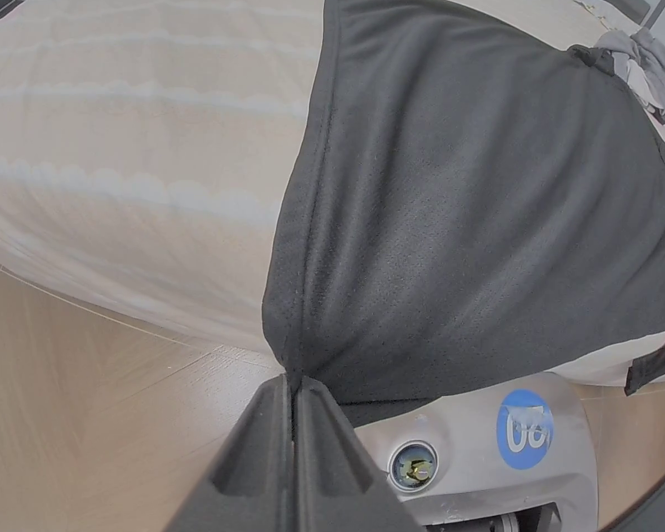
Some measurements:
- So how far away from us is the point at <188, 59> in this picture? Roughly is fine. Answer in a sentence.
- The point at <188, 59> has a depth from the camera of 170mm.
- If I'm looking through this camera, how far away is the point at <471, 14>? Roughly is fine. Answer in a sentence.
- Along the camera's viewing axis, the point at <471, 14> is 255mm out.
- Work out whether the point at <462, 70> or the point at <508, 166> is the more distant one. Answer in a sentence.
- Depth comparison of the point at <462, 70> and the point at <508, 166>: the farther is the point at <462, 70>.
- Range to the point at <80, 56>? Roughly is fine. Tell me briefly.
- The camera depth at the point at <80, 56> is 153mm.
- Please determine how far apart the point at <188, 59> and the point at <508, 166> are. Roughly is fine. Tell me briefly.
- The point at <188, 59> and the point at <508, 166> are 248mm apart.
- how far away is the point at <281, 34> from the camera in this shot
Roughly is fine. Answer in a sentence.
- The range from the camera to the point at <281, 34> is 199mm.
- Tell me the distance from the camera to the point at <218, 93>. Roughly is fine. Answer in a sentence.
- In this image, the depth of the point at <218, 93> is roughly 162mm.
